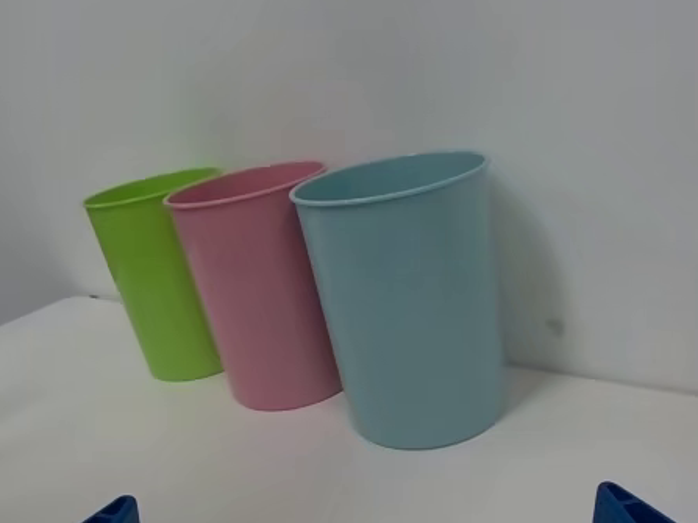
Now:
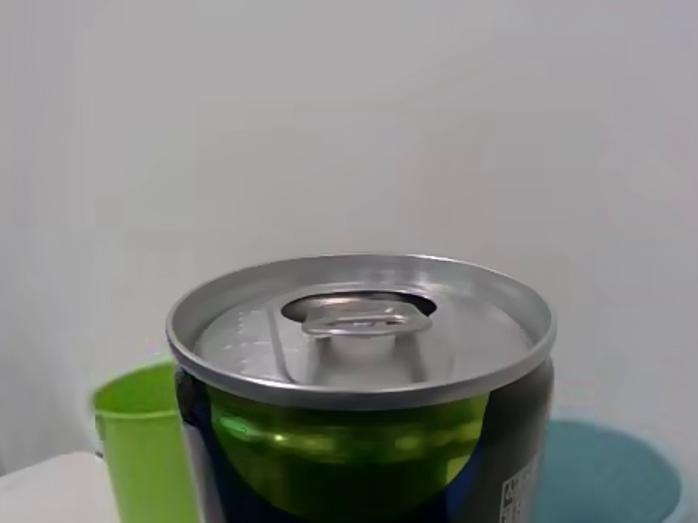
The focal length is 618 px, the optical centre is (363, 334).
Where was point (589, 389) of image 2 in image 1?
[445, 126]
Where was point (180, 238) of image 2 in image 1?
[134, 72]
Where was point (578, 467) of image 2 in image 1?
[440, 180]
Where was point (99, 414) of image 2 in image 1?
[92, 207]
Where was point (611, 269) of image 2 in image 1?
[447, 29]
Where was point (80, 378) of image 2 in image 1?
[65, 225]
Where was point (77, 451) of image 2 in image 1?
[72, 295]
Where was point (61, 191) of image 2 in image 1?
[20, 50]
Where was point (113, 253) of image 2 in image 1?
[77, 100]
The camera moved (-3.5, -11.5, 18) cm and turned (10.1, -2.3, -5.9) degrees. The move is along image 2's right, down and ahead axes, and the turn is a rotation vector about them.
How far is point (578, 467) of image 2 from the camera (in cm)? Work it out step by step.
Match in image 1: (440, 180)
Lens distortion: small
Corrected for the turn = (440, 180) rotated by (-10.1, 2.3, 5.9) degrees = (473, 301)
Disparity in y = 301 - 467 = -166 px
Pixels from centre = 301 - 334 = -33 px
Depth = (focal length × move down - pixels from centre × move ahead) / disparity = (618 × (-11.5) - (-33) × 18) / (-166) = (-7107 - (-594)) / (-166) = -6513 / (-166) = 39.2 cm
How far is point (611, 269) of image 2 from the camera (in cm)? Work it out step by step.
Match in image 1: (447, 29)
Lens distortion: small
Corrected for the turn = (447, 29) rotated by (-10.1, 2.3, 5.9) degrees = (490, 164)
Disparity in x = 490 - 611 = -121 px
Pixels from centre = 490 - 363 = 127 px
Depth = (focal length × move right - pixels from centre × move ahead) / disparity = (618 × (-3.5) - 127 × 18) / (-121) = (-2163 - 2286) / (-121) = -4449 / (-121) = 36.8 cm
